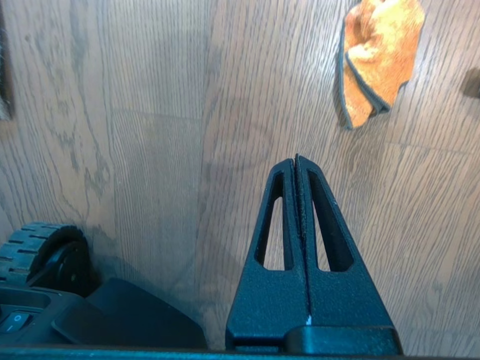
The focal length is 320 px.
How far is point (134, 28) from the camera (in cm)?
40.5
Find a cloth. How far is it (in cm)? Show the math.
Position in the image: (377, 60)
Edges: (337, 56), (413, 69)
Apparent span = √((413 − 337)² + (69 − 56)²) = 77 px
Actual span ≈ 9.0 cm
Distance from the camera = focal length × actual span / apparent span = 320 × 9.0 / 77 = 37.4 cm
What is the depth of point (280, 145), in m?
0.445
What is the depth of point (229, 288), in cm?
52.9
